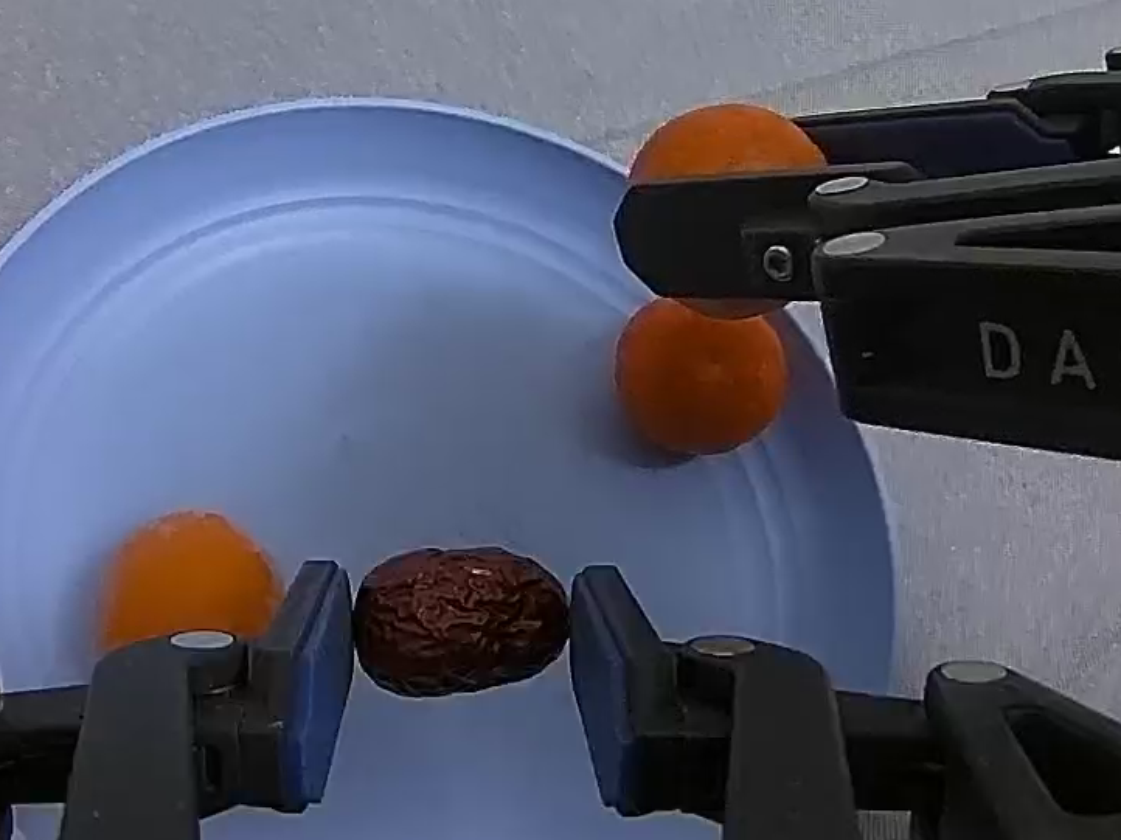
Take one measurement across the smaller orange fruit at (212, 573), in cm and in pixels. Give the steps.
True size: about 3.0 cm
Endpoints: (101, 585), (273, 568)
Apparent size = sqrt((273 - 101)^2 + (585 - 568)^2) = 173 px
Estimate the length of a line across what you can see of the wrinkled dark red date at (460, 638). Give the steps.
True size: about 1.9 cm
Endpoints: (458, 549), (462, 693)
Apparent size = sqrt((462 - 458)^2 + (693 - 549)^2) = 144 px
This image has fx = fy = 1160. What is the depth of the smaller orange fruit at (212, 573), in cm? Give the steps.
Distance from the camera = focal length * true size / apparent size = 1160 * 3.0 / 173 = 20.1 cm
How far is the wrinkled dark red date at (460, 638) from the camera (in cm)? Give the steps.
Distance from the camera = focal length * true size / apparent size = 1160 * 1.9 / 144 = 15.3 cm
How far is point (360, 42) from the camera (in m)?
0.309
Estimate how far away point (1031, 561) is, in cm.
26.7
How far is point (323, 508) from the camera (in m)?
0.230
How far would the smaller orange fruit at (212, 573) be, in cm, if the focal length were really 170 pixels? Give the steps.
Distance from the camera = focal length * true size / apparent size = 170 * 3.0 / 173 = 2.9 cm
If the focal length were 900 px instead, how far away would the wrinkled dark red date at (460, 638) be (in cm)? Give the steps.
Distance from the camera = focal length * true size / apparent size = 900 * 1.9 / 144 = 11.9 cm
